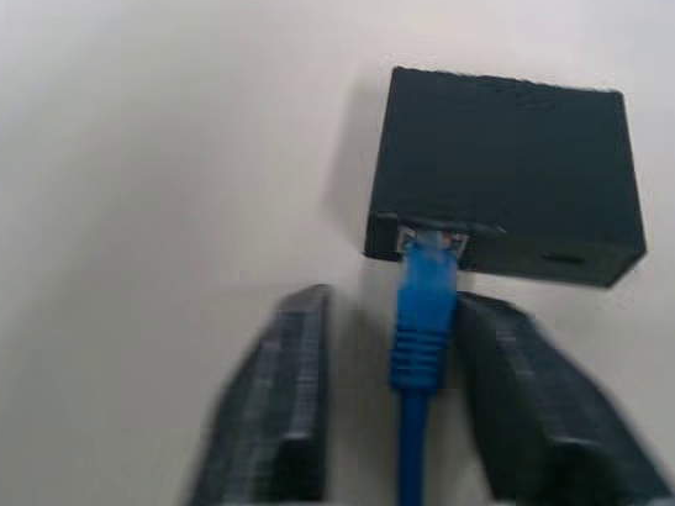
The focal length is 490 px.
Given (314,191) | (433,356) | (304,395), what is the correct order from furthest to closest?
(314,191), (433,356), (304,395)

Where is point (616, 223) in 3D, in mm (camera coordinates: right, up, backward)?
(55, 6, -95)

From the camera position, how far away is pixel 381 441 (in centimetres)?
9.5

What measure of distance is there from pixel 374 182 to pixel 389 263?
2.2cm

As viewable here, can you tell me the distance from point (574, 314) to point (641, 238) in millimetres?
21

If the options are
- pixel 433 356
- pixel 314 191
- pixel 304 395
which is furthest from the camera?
pixel 314 191

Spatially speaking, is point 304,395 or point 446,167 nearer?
point 304,395

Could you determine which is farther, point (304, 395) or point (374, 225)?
point (374, 225)

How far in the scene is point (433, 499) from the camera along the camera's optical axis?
0.296 ft

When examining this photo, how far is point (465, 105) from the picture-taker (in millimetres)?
108

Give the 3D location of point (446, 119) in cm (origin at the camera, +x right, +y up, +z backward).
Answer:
(2.4, 3.0, -10.7)

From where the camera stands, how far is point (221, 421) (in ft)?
0.207

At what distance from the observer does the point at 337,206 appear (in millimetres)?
120

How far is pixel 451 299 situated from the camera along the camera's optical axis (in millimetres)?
89

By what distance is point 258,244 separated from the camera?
115mm

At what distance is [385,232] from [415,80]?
0.130ft

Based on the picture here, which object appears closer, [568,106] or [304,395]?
[304,395]

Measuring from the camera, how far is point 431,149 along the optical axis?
4.05 inches

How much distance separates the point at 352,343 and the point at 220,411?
44mm

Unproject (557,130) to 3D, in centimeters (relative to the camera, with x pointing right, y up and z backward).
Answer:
(4.8, 2.7, -10.5)

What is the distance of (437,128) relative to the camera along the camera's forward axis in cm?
10.5

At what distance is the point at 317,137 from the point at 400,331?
0.204 feet
